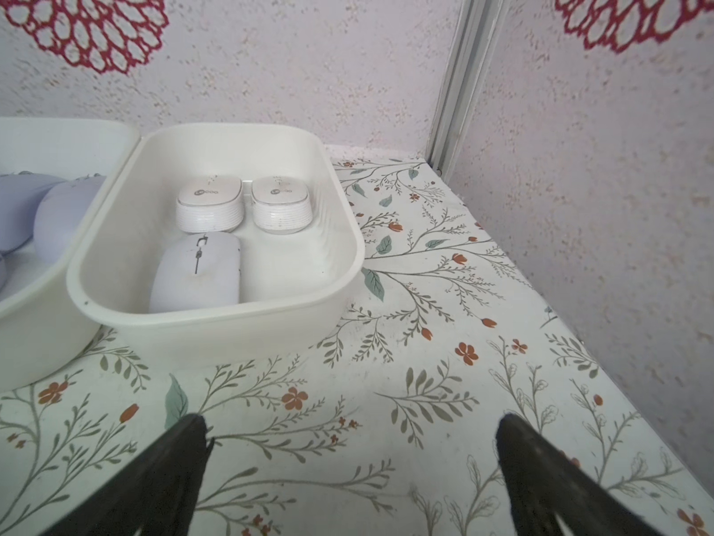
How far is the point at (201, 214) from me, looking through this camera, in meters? 0.263 m
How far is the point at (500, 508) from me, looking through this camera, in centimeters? 16.3 cm
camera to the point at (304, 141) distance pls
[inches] 13.4 in
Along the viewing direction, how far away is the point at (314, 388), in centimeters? 19.6 cm
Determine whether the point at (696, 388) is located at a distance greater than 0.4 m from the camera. no
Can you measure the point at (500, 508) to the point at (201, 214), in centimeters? 28.8 cm
